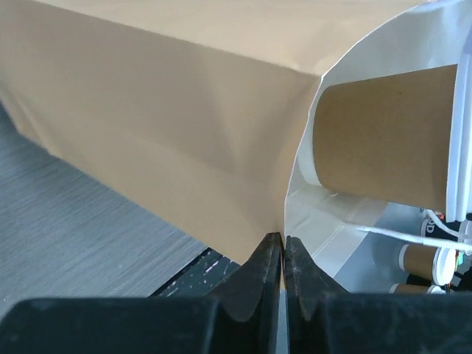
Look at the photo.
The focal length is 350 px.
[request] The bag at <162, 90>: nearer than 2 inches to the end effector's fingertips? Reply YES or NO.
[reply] NO
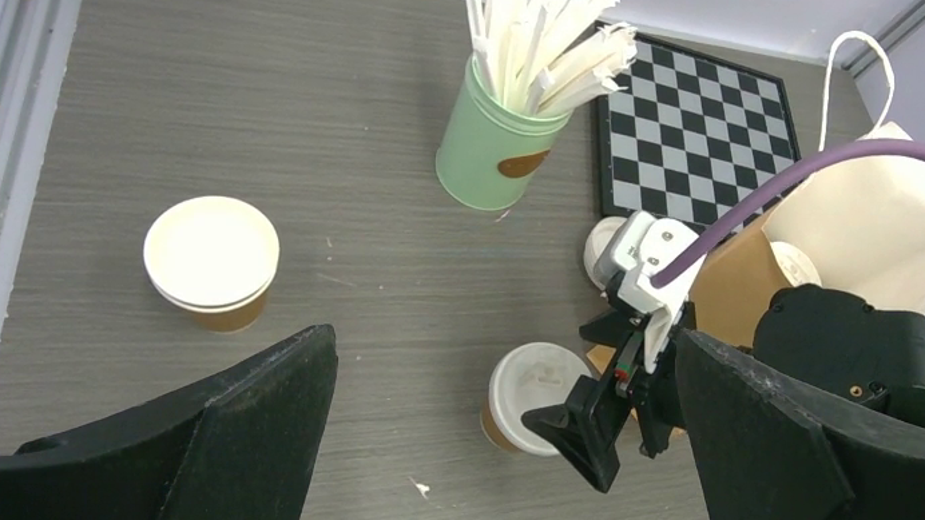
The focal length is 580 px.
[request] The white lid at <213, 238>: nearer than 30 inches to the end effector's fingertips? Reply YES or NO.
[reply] YES
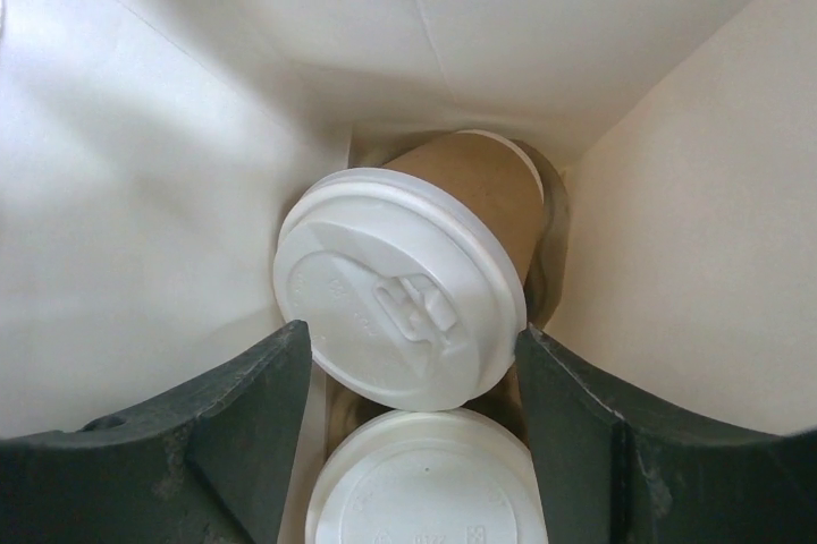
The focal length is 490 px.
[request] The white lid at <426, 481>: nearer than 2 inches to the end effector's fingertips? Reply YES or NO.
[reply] NO
